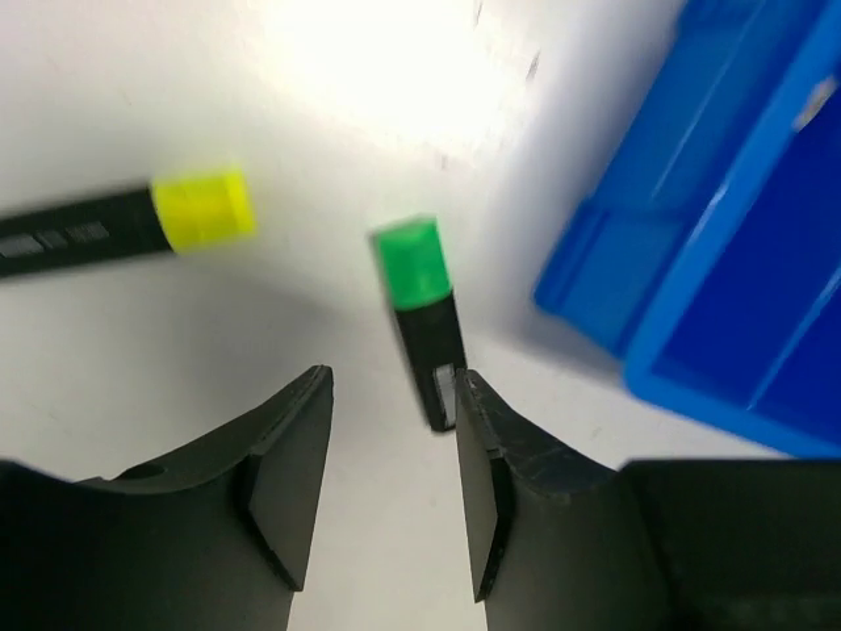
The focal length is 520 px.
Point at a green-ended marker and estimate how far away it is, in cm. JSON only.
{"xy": [410, 250], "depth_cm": 21.2}
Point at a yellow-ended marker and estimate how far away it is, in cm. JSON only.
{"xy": [179, 216], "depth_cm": 18.9}
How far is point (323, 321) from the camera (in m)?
0.232
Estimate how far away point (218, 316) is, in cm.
22.1
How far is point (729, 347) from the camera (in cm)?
23.8
